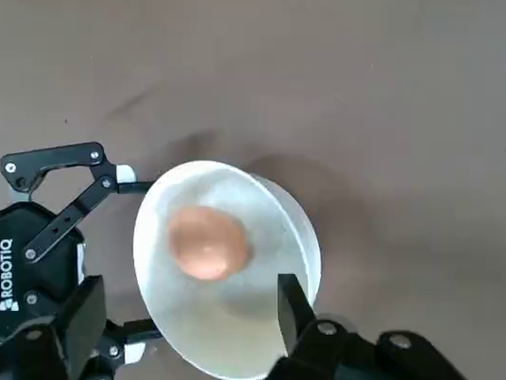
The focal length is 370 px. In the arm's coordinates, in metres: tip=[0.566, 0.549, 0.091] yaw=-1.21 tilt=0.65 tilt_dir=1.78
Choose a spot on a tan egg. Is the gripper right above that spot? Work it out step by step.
Tan egg: at (207, 238)
Where the gripper would land: (277, 243)
Error right in the image ≈ -0.032 m
Error up in the image ≈ 0.003 m
Image right, in the arm's axes = (cos(yaw), sin(yaw)) = (cos(-1.21), sin(-1.21)) = (0.353, -0.936)
Image up, in the arm's axes = (-sin(yaw), cos(yaw)) = (0.936, 0.353)
Move = error right × image right + error up × image up = -0.032 × (0.353, -0.936) + 0.003 × (0.936, 0.353) = (-0.008, 0.031) m
Target = tip + move = (0.566, 0.549) + (-0.008, 0.031) = (0.558, 0.580) m
Distance to move = √((-0.008)² + 0.031²) = 0.032 m
Lined up (within 0.02 m)? 0.032 ≥ 0.02, so no
